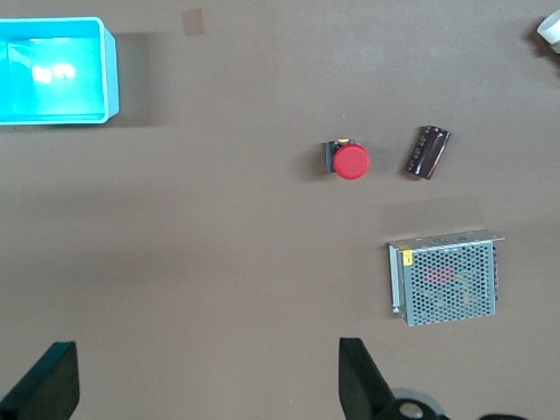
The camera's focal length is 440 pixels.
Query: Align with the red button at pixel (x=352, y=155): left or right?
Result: Right.
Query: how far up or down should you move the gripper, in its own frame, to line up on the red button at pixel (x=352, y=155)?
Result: 6.4 cm up.
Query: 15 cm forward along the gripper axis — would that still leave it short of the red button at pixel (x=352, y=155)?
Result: Yes.
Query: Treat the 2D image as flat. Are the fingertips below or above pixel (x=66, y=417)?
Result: Above.
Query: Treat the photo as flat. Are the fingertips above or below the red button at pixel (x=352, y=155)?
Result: Below.
